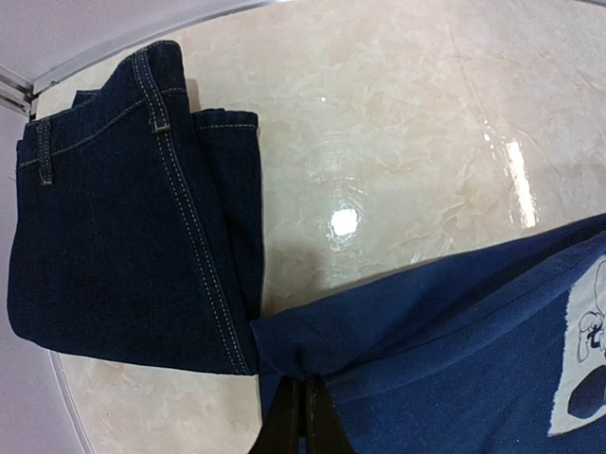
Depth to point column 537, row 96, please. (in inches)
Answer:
approximately 8.8 inches
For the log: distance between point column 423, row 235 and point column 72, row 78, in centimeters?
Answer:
approximately 37.1 centimeters
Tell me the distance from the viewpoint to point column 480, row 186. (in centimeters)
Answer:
approximately 22.3 centimeters
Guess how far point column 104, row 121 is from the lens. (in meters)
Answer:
approximately 0.195 meters
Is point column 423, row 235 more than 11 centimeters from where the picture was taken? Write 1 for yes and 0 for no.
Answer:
1
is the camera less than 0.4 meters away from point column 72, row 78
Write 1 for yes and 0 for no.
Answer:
1
